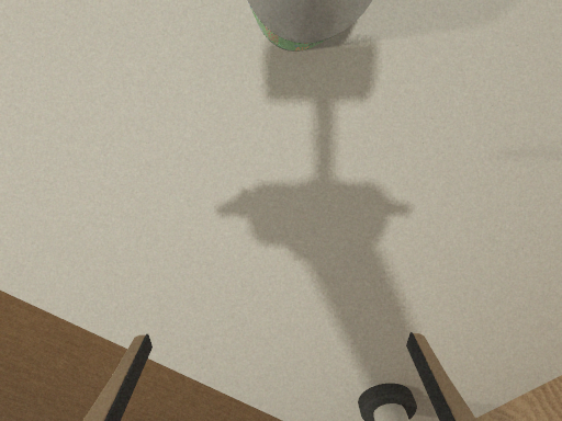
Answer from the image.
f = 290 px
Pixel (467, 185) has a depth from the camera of 304 mm.
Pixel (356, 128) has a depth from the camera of 275 mm.
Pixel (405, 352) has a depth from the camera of 423 mm.
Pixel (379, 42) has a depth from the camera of 243 mm.
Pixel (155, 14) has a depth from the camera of 232 mm.
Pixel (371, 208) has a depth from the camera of 315 mm.
